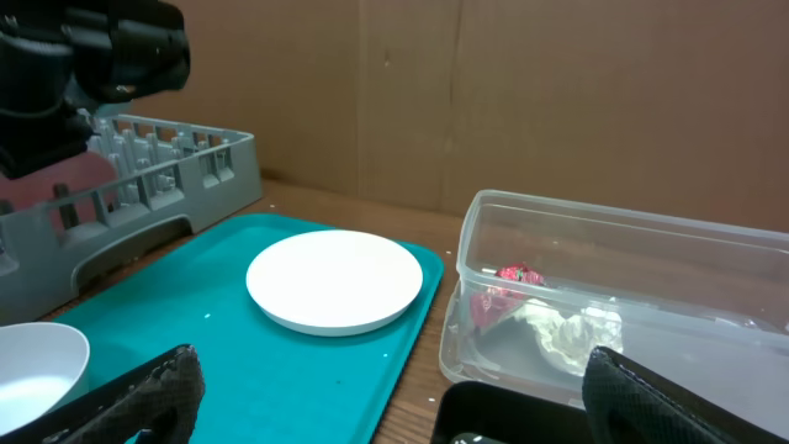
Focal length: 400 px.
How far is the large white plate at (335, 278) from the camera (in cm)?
40.9
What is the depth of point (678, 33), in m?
0.455
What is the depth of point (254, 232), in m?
0.545
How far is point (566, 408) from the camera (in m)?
0.264
